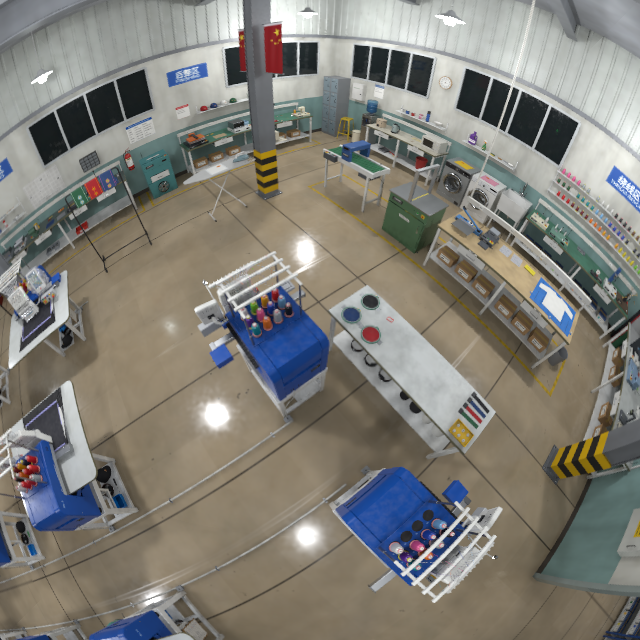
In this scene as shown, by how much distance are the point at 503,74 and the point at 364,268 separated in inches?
181.98

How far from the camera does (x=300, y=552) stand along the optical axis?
6.405 feet

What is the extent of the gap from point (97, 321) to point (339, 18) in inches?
343.57

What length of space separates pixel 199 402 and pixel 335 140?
7.195 meters

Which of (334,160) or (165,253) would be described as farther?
(334,160)

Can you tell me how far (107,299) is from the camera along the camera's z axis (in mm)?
3425

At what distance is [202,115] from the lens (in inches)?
182.03

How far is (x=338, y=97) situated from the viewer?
564.5 cm

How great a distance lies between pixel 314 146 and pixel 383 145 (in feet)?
5.930

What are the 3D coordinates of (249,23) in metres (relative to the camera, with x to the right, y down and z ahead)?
(-0.968, -4.072, 2.116)

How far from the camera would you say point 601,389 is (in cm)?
259.8

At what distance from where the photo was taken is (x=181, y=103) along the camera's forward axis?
4.091 meters

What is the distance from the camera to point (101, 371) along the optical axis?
2806 mm

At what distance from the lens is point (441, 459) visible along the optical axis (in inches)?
97.09

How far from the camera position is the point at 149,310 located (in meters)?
3.342

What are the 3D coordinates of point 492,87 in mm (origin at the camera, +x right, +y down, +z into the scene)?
(3194, -4305, 3093)

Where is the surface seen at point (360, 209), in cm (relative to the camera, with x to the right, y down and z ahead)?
(72.4, -197.4, 463.5)

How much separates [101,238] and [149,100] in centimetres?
303.3

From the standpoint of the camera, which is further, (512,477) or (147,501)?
(512,477)

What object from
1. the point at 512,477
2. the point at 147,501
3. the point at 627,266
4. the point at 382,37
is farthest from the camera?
the point at 382,37

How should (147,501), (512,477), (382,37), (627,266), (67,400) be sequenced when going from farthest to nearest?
1. (382,37)
2. (627,266)
3. (512,477)
4. (147,501)
5. (67,400)

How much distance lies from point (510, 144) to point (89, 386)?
792.3 cm

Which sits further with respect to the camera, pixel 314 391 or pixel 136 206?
pixel 136 206
